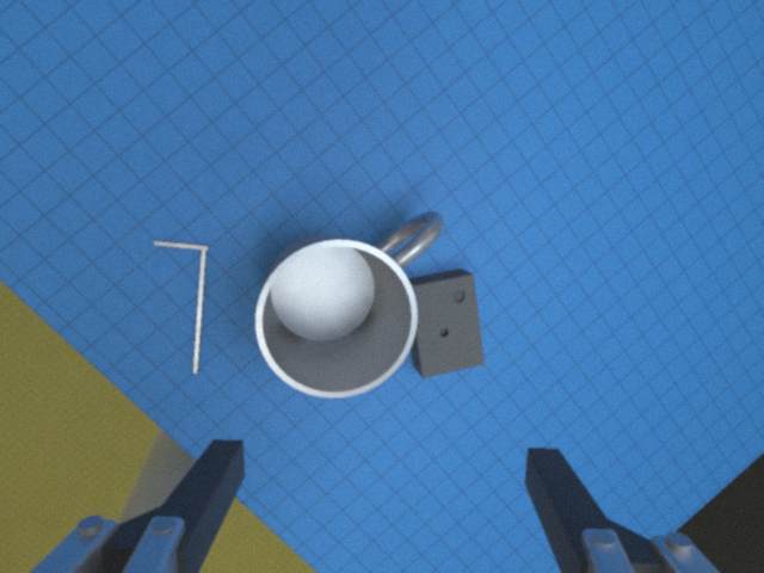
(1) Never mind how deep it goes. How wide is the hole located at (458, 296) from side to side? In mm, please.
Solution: 9 mm
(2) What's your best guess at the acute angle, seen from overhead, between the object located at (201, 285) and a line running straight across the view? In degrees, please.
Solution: 83°
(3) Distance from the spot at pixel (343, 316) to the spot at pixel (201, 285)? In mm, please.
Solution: 93 mm
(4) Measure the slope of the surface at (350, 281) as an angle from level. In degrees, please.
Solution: 0°
